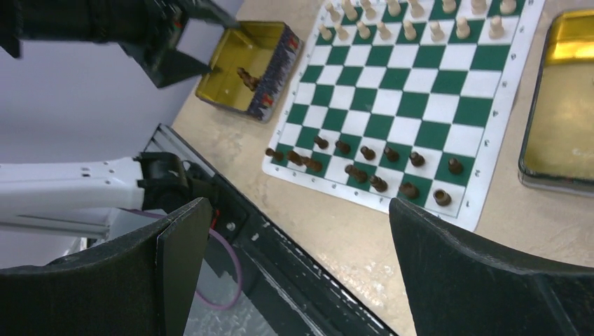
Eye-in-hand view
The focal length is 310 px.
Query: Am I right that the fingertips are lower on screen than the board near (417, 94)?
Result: yes
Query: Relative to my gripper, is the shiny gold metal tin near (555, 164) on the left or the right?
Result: right
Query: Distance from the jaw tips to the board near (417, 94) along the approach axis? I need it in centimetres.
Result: about 25.7 cm
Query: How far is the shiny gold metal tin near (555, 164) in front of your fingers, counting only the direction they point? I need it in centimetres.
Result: about 11.7 cm
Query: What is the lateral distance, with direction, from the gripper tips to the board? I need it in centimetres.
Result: right: 15.7 cm
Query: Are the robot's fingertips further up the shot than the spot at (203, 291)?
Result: yes
